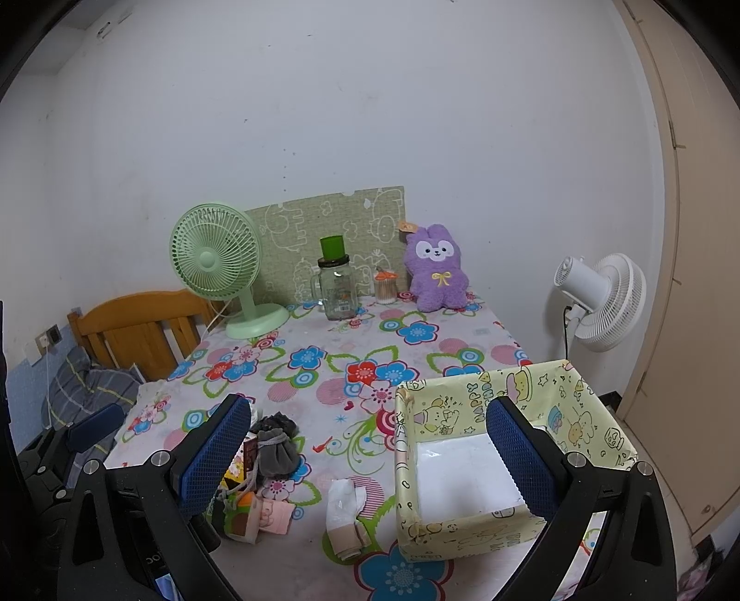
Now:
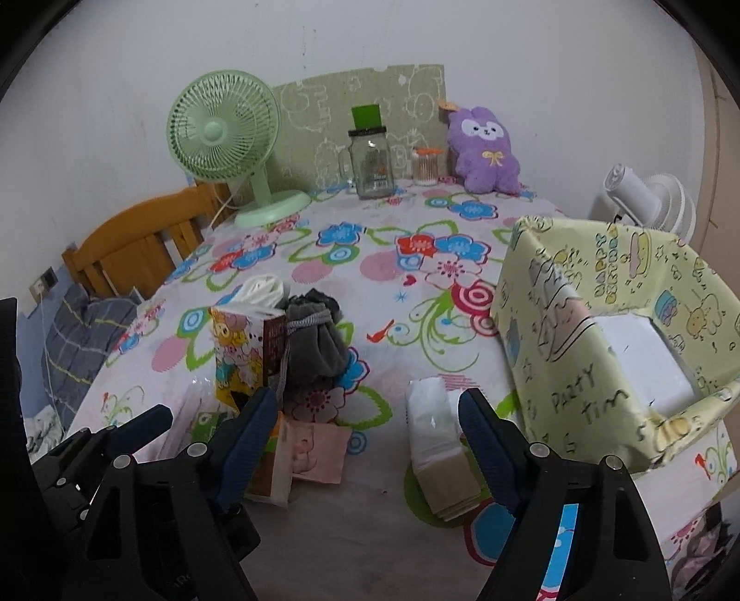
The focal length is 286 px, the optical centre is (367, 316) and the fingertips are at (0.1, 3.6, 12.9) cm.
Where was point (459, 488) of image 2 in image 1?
[346, 542]
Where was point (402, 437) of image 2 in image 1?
[324, 512]
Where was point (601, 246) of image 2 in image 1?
[473, 391]
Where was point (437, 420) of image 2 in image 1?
[343, 504]
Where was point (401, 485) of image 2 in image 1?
[321, 538]
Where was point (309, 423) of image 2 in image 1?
[271, 499]
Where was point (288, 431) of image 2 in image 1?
[257, 503]
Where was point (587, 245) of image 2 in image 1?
[459, 392]
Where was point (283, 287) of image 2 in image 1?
[257, 413]
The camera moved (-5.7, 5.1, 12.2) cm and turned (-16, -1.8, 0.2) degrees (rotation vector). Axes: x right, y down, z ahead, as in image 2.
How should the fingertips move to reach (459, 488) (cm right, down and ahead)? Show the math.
Same point in image 1: (346, 542)
Lens distortion: too large to triangulate
Depth: about 12.2 cm
Right of the camera: about 4.7 cm
Down from the camera: about 8.8 cm
From the fingertips = (right, down, depth) - fingertips = (4.7, 8.8, 12.2) - (0.1, 3.6, 12.9) = (4.6, 5.2, -0.7) cm
Between the fingers? no
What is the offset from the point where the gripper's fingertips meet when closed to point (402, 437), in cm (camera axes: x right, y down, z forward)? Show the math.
Same point in image 1: (324, 512)
Lens distortion: too large to triangulate
Depth: about 17.1 cm
Right of the camera: about 2.3 cm
Down from the camera: about 7.7 cm
From the fingertips = (right, down, depth) - fingertips = (2.3, 7.7, 17.1) - (0.1, 3.6, 12.9) = (2.2, 4.1, 4.2) cm
Between the fingers? no
